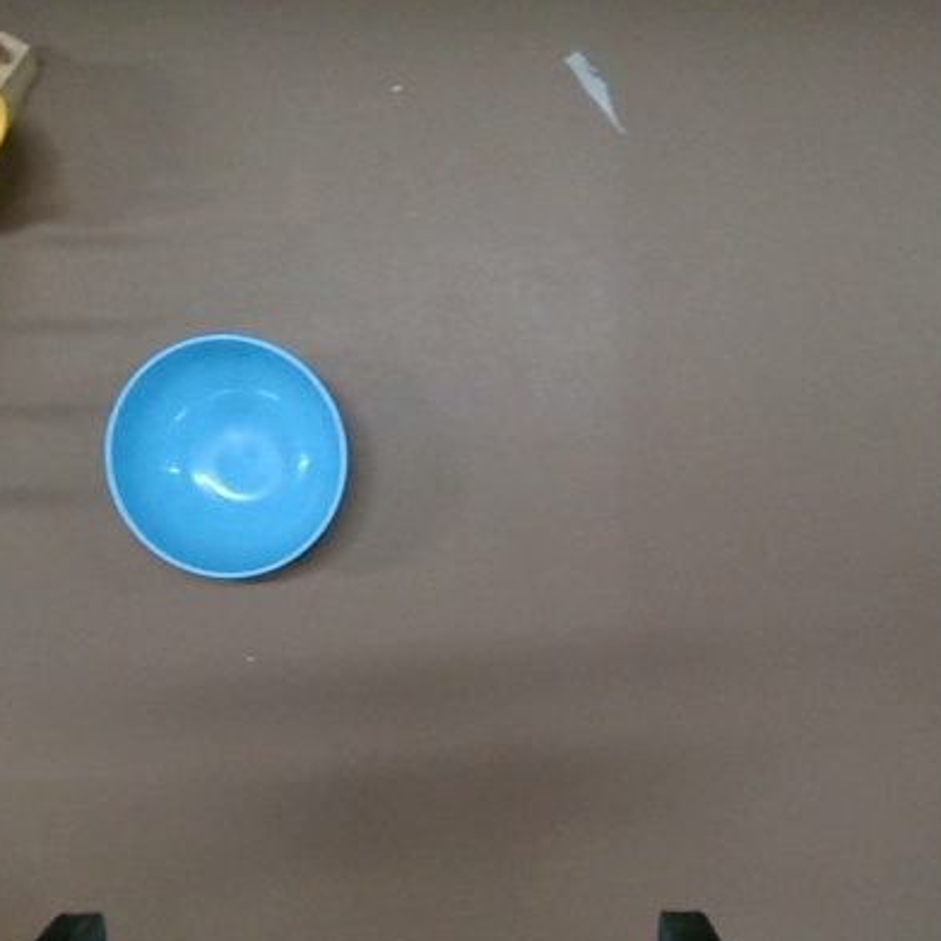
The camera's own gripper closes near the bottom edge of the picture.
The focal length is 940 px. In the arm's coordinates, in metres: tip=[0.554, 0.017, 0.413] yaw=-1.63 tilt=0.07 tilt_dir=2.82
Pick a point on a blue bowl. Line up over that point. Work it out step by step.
Blue bowl: pixel (225, 444)
Where the gripper would land: (438, 580)
Offset right in the picture ≈ -0.125 m
Offset up in the picture ≈ 0.085 m
Picture right, in the arm's axes = (cos(yaw), sin(yaw)) = (cos(-1.63), sin(-1.63)) = (-0.059, -0.998)
Picture up, in the arm's axes = (-sin(yaw), cos(yaw)) = (0.998, -0.059)
Move = offset right * picture right + offset up * picture up = -0.125 * (-0.059, -0.998) + 0.085 * (0.998, -0.059) = (0.092, 0.120) m
Goal = tip + move = (0.554, 0.017) + (0.092, 0.120) = (0.646, 0.137) m
Distance to move = sqrt(0.092^2 + 0.120^2) = 0.151 m
Lined up to begin with (within 0.02 m)? 0.151 >= 0.02, so no
